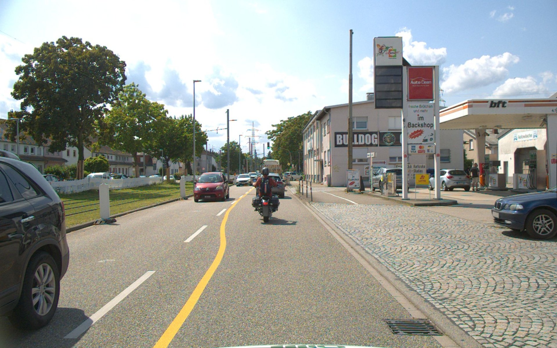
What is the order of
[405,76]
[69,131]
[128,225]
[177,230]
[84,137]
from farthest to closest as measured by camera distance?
1. [84,137]
2. [69,131]
3. [405,76]
4. [128,225]
5. [177,230]

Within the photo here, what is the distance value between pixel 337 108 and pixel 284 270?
3974cm

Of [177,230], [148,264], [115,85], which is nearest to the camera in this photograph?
[148,264]

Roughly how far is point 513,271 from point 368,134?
131 feet

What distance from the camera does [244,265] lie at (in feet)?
25.7

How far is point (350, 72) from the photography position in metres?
33.3

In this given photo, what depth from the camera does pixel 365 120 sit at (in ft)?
152

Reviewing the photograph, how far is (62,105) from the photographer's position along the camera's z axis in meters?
34.4

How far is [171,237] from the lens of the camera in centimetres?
1116

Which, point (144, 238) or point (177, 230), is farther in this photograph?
point (177, 230)

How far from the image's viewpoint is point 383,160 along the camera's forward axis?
46.3m

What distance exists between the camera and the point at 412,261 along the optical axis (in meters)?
7.98

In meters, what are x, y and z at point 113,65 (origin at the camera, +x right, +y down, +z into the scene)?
(-13.36, -7.97, 36.92)

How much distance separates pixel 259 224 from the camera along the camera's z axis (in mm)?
13777

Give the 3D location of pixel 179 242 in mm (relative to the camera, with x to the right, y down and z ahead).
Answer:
(-2263, 1486, 10267)

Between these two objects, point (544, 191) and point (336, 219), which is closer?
point (544, 191)

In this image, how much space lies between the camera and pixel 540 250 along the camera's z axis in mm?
8472

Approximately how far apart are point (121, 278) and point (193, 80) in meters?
32.6

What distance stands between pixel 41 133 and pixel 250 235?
1115 inches

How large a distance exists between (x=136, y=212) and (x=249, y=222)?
6.58 metres

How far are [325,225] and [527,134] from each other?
113 ft

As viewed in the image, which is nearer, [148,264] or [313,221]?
[148,264]

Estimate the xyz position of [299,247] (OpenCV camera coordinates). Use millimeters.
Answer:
(343, 1521, 9794)
